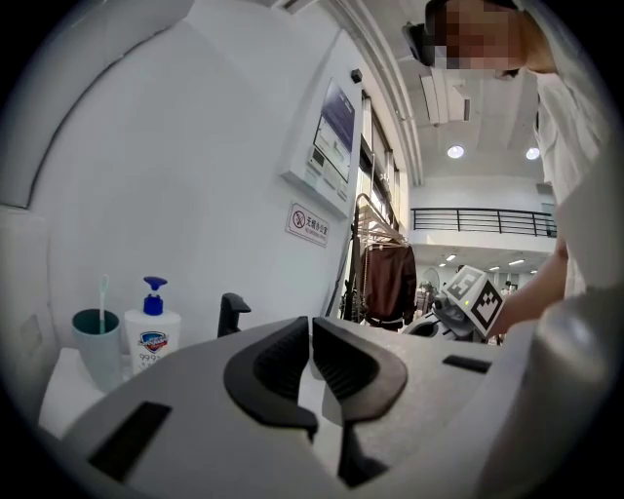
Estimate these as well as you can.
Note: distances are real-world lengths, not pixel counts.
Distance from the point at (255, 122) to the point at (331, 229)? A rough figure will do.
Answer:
about 547 mm
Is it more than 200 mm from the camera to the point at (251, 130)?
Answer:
yes
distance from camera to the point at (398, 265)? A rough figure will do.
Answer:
about 1138 mm
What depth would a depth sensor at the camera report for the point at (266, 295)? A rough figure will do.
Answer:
about 449 mm
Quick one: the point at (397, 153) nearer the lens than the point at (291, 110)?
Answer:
no
